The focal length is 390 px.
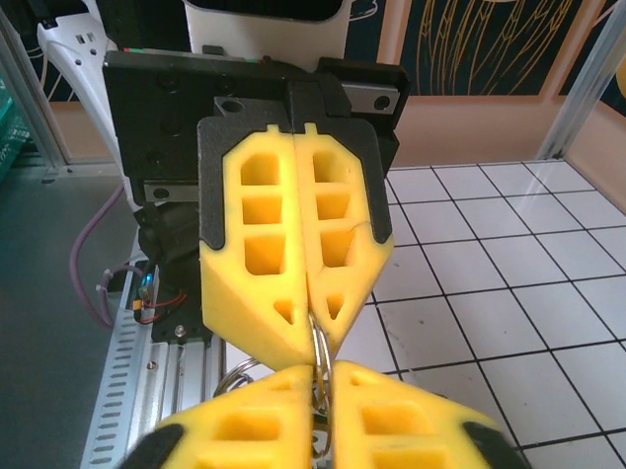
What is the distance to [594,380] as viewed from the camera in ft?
1.501

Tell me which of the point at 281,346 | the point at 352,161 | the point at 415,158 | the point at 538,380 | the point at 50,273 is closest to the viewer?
the point at 281,346

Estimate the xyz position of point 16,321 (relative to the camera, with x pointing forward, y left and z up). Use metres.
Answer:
(0.474, 0.365, -0.107)

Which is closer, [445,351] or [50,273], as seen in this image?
[445,351]

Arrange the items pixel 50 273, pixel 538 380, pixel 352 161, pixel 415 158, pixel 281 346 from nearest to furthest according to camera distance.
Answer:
pixel 281 346 < pixel 352 161 < pixel 538 380 < pixel 50 273 < pixel 415 158

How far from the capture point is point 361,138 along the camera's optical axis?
0.386 ft

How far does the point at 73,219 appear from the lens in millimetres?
608

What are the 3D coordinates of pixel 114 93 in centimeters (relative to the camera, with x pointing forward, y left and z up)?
(11.3, 5.8, 4.1)

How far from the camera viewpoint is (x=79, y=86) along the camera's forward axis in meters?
0.383

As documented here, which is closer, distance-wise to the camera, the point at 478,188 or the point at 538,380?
the point at 538,380

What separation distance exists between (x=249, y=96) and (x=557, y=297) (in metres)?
0.576

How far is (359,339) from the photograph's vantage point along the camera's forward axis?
19.03 inches

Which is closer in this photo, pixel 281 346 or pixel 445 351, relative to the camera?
pixel 281 346

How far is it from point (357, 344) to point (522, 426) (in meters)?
0.197

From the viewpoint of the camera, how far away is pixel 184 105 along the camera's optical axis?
0.120 meters

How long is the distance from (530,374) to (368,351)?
19.4 cm

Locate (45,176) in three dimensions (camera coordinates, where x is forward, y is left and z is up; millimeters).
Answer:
(682, 471, 102)

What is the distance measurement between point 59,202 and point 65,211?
29 mm

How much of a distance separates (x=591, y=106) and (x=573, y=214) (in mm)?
266

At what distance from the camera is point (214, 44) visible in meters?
0.129

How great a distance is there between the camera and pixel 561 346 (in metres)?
0.490

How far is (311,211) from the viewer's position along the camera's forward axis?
0.340 ft

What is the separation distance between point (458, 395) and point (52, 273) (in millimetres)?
547
